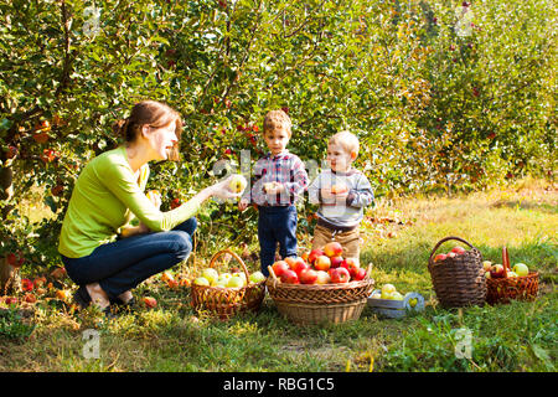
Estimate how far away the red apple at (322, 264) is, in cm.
337.3
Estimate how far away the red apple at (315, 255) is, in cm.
350.6
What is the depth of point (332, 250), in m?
3.537
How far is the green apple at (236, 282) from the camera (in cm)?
338.1
